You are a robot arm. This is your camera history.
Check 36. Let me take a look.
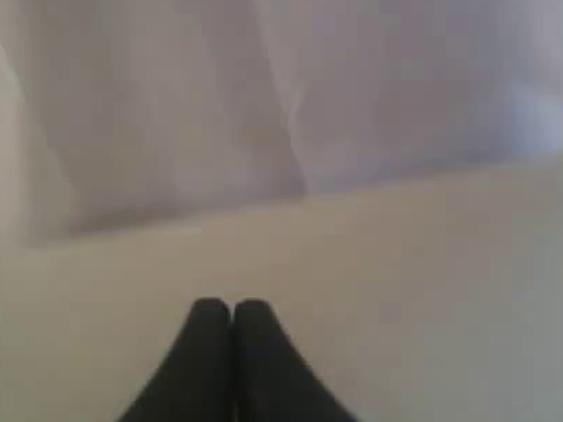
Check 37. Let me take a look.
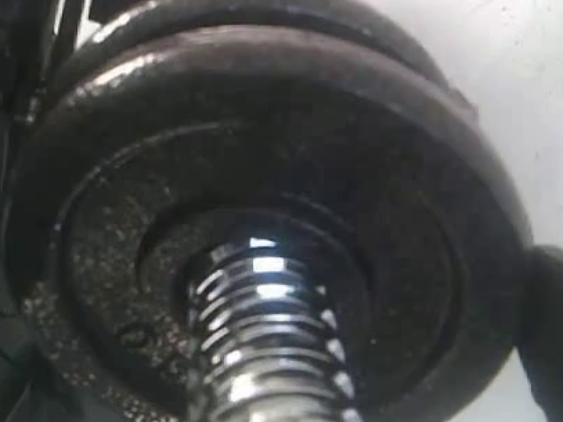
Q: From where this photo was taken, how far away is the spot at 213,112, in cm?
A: 8.5
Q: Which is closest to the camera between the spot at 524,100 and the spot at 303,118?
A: spot at 303,118
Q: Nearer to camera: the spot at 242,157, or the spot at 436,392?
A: spot at 242,157
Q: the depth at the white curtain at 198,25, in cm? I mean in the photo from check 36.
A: 58.0
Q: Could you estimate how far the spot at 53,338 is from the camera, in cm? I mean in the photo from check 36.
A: 55.5
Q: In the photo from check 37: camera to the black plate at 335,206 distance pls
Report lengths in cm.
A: 9.3
